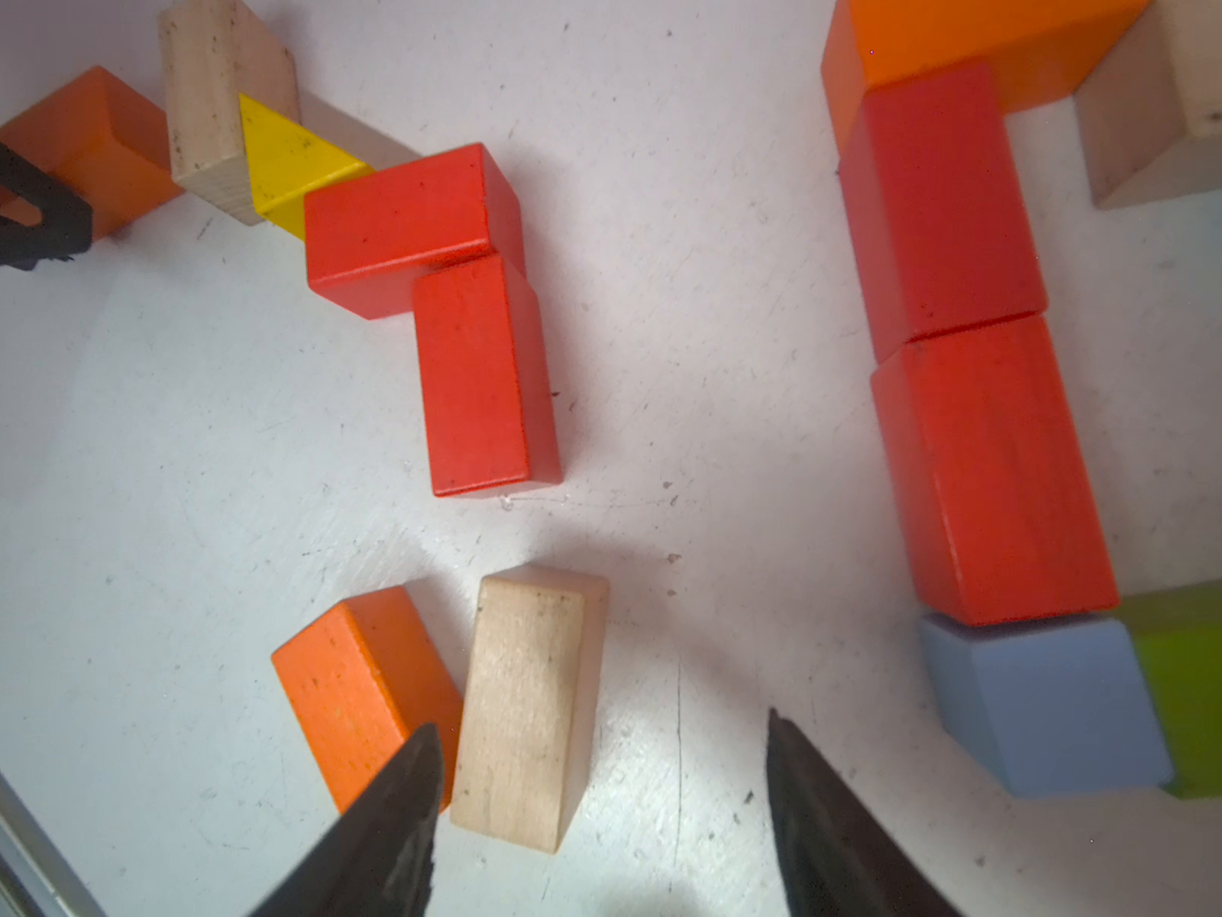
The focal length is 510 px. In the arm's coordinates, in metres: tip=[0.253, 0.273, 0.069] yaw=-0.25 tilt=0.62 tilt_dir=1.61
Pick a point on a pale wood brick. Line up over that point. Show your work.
Pale wood brick: at (528, 708)
Where the gripper would land: (654, 668)
Error right in the image: about -0.029 m
Error up in the image: about -0.004 m
Image right, in the arm's axes = (cos(yaw), sin(yaw)) = (cos(-0.25), sin(-0.25)) = (0.969, -0.247)
Image up, in the arm's axes = (-sin(yaw), cos(yaw)) = (0.247, 0.969)
Move = error right * image right + error up * image up = -0.029 * (0.969, -0.247) + (-0.004) * (0.247, 0.969) = (-0.029, 0.003) m
Goal = tip + move = (0.253, 0.273) + (-0.029, 0.003) = (0.224, 0.276) m
Length of the move = sqrt((-0.029)^2 + 0.003^2) = 0.029 m
Lined up to begin with (within 0.02 m)? 0.029 >= 0.02, so no
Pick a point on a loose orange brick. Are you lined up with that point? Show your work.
Loose orange brick: at (363, 699)
Where the gripper would land: (654, 668)
Error right in the image: about -0.077 m
Error up in the image: about -0.005 m
Image right, in the arm's axes = (cos(yaw), sin(yaw)) = (cos(-0.25), sin(-0.25)) = (0.969, -0.247)
Image up, in the arm's axes = (-sin(yaw), cos(yaw)) = (0.247, 0.969)
Move = error right * image right + error up * image up = -0.077 * (0.969, -0.247) + (-0.005) * (0.247, 0.969) = (-0.076, 0.014) m
Goal = tip + move = (0.253, 0.273) + (-0.076, 0.014) = (0.177, 0.287) m
Length of the move = sqrt((-0.076)^2 + 0.014^2) = 0.077 m
Lined up (within 0.02 m)? 0.077 >= 0.02, so no
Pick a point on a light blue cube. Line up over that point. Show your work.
Light blue cube: at (1045, 699)
Where the gripper would land: (654, 668)
Error right in the image: about 0.085 m
Error up in the image: about 0.007 m, ignoring height (the point only appears below the landing spot because of the viewpoint)
Image right, in the arm's axes = (cos(yaw), sin(yaw)) = (cos(-0.25), sin(-0.25)) = (0.969, -0.247)
Image up, in the arm's axes = (-sin(yaw), cos(yaw)) = (0.247, 0.969)
Move = error right * image right + error up * image up = 0.085 * (0.969, -0.247) + 0.007 * (0.247, 0.969) = (0.084, -0.014) m
Goal = tip + move = (0.253, 0.273) + (0.084, -0.014) = (0.337, 0.259) m
Length of the move = sqrt(0.084^2 + (-0.014)^2) = 0.085 m
Lined up to begin with (within 0.02 m)? 0.085 >= 0.02, so no
